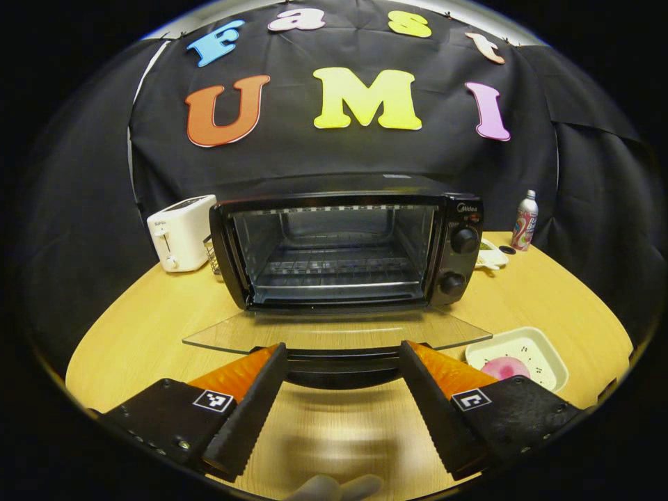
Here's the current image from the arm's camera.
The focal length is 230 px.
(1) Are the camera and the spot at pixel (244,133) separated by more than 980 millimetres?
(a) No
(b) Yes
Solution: a
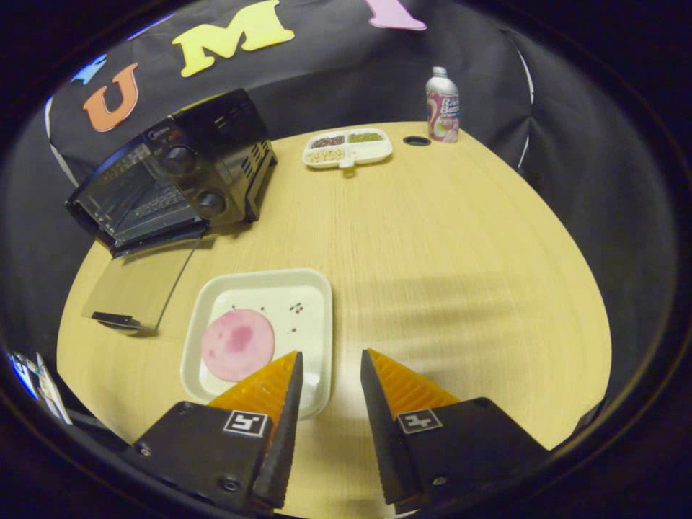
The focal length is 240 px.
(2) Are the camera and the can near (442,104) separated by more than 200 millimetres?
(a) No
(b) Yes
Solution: b
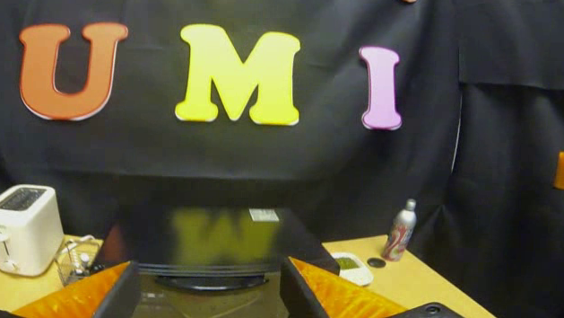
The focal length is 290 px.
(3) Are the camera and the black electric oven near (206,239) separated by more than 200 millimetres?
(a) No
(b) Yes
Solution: b
